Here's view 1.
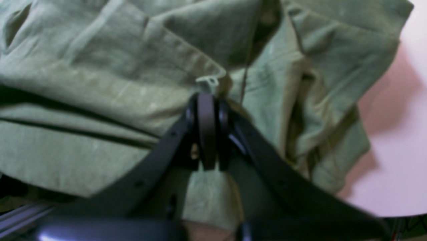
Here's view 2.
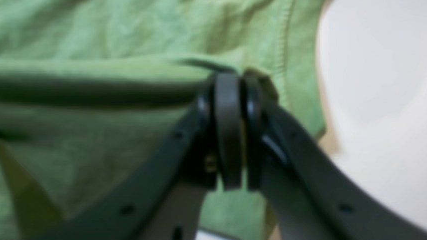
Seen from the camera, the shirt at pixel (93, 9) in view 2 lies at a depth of 176 mm.
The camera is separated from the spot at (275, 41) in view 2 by 176 mm.
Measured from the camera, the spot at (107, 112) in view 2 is 160 mm away.
